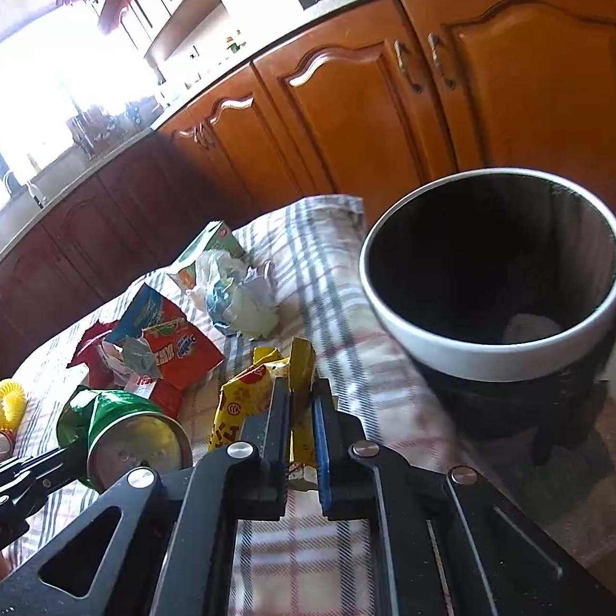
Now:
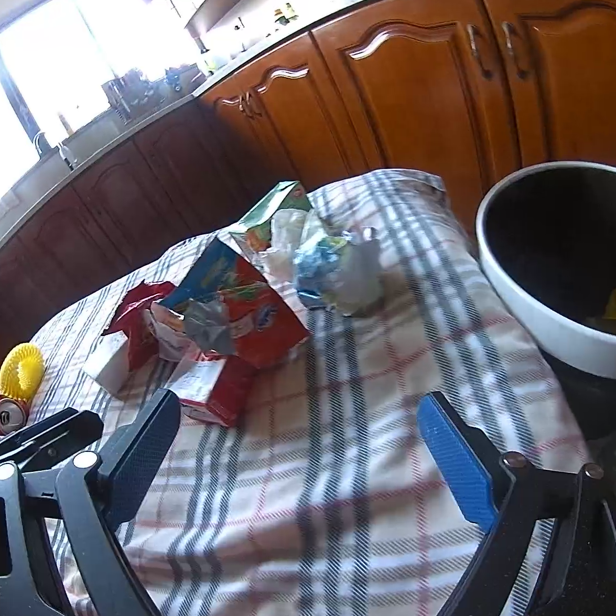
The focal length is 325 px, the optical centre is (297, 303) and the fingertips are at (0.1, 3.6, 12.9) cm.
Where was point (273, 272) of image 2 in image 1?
[198, 307]
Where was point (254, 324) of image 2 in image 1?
[175, 353]
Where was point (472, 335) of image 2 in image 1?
[342, 352]
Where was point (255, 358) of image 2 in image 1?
[178, 381]
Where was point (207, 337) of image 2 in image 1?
[144, 365]
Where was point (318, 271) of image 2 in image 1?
[218, 307]
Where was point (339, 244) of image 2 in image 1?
[229, 284]
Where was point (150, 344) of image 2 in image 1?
[107, 373]
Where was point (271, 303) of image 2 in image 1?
[190, 334]
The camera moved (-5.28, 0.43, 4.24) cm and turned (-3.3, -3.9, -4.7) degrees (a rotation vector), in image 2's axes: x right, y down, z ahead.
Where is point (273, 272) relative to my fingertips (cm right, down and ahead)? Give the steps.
Same point in image 1: (198, 307)
Lens distortion: too large to triangulate
Estimated depth ≈ 25.2 cm
Right of the camera = (x − centre x) × depth ÷ focal length = (273 − 297) × 25.2 ÷ 325 = -1.9 cm
Down from the camera = (y − centre y) × depth ÷ focal length = (272 − 303) × 25.2 ÷ 325 = -2.4 cm
Offset = (right, down, depth) − fingertips = (-1.9, -2.4, 25.2) − (0.1, 3.6, 12.9) = (-2.0, -6.0, 12.3) cm
Between the fingers? no
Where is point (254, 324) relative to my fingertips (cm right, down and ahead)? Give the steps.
Same point in image 1: (175, 353)
Lens distortion: too large to triangulate
Estimated depth ≈ 19.5 cm
Right of the camera = (x − centre x) × depth ÷ focal length = (254 − 297) × 19.5 ÷ 325 = -2.6 cm
Down from the camera = (y − centre y) × depth ÷ focal length = (324 − 303) × 19.5 ÷ 325 = 1.3 cm
Offset = (right, down, depth) − fingertips = (-2.6, 1.3, 19.5) − (0.1, 3.6, 12.9) = (-2.7, -2.3, 6.6) cm
Between the fingers? no
